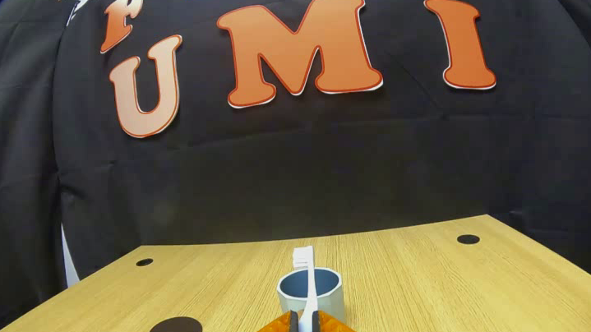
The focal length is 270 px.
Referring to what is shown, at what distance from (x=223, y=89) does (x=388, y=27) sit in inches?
16.24

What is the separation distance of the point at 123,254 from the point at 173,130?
490 mm

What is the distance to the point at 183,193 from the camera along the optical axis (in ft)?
2.137

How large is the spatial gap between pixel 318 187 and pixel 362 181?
10.3 centimetres

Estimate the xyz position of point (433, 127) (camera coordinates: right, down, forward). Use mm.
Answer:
(307, -107, 527)

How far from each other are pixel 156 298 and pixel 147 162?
16.64 inches

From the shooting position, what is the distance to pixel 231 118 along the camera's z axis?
0.592 meters

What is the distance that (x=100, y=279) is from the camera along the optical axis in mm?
464

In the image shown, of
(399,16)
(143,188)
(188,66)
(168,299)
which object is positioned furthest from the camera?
(143,188)

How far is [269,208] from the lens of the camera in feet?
2.057

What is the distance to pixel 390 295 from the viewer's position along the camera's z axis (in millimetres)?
327

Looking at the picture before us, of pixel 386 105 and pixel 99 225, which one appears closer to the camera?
pixel 386 105

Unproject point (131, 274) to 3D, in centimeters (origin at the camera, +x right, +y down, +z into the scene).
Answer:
(-40.7, 28.3, 49.4)

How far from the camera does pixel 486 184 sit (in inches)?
20.80

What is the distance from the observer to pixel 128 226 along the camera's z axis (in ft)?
2.224

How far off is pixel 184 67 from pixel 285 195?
1.478 feet

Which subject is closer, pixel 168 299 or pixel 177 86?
pixel 168 299

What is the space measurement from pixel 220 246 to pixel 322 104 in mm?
470

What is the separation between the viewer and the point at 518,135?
0.482 meters

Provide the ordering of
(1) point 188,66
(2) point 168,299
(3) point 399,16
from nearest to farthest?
(2) point 168,299, (3) point 399,16, (1) point 188,66

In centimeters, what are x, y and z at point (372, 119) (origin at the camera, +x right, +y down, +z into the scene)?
(16.6, -11.8, 54.6)

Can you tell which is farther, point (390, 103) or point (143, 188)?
point (143, 188)

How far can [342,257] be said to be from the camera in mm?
490
